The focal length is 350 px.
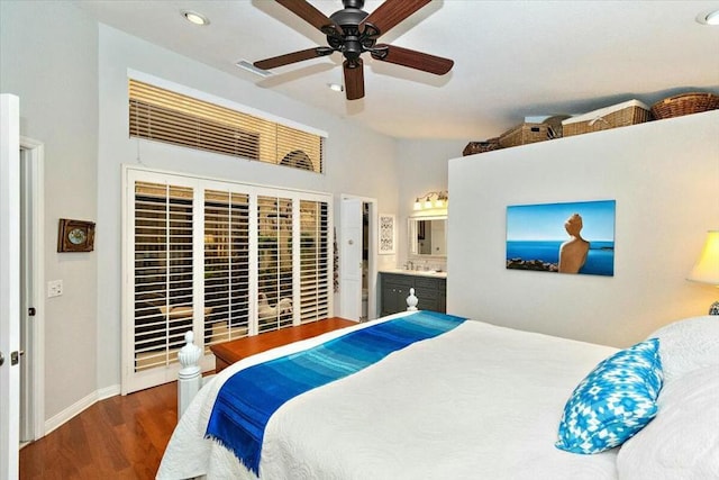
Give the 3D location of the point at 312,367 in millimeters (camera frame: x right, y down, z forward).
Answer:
(-231, 629, 1746)

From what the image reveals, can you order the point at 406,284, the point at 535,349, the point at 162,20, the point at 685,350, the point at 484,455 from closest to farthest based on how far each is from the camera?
the point at 484,455, the point at 685,350, the point at 535,349, the point at 162,20, the point at 406,284

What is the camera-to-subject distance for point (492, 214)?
12.8 feet

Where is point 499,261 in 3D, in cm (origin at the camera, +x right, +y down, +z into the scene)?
(153, 23, 385)

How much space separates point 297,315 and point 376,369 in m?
2.86

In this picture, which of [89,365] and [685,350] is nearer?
[685,350]

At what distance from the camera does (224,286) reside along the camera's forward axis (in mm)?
3695

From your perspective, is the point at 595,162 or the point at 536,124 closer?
the point at 595,162

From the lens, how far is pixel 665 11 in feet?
6.87

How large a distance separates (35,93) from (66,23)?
2.16 feet

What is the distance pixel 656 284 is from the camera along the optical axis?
2.88 m

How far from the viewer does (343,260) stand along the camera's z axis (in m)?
5.03

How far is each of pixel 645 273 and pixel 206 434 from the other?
3.40m

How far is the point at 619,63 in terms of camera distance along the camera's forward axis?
2.71m

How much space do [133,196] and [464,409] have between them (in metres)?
3.14

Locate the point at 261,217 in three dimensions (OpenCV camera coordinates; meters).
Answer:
(-1.13, -0.26, 4.04)

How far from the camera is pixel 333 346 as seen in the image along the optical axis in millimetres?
2062

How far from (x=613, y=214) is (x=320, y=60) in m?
2.92

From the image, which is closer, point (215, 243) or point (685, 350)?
point (685, 350)

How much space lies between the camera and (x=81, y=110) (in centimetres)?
275

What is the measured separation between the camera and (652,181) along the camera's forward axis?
2893 millimetres

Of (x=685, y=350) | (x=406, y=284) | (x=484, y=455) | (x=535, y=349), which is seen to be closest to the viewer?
(x=484, y=455)

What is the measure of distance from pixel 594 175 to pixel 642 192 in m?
0.38
